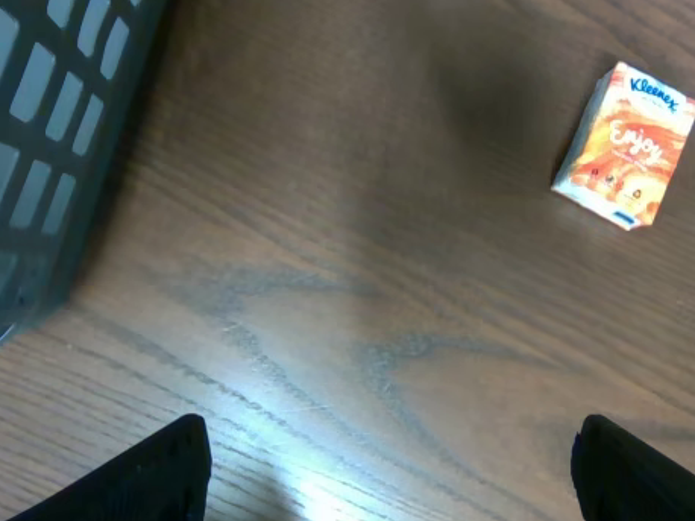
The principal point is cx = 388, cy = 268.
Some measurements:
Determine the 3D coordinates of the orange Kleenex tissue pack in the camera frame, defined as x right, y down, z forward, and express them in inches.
[5.1, -3.1, 9.9]
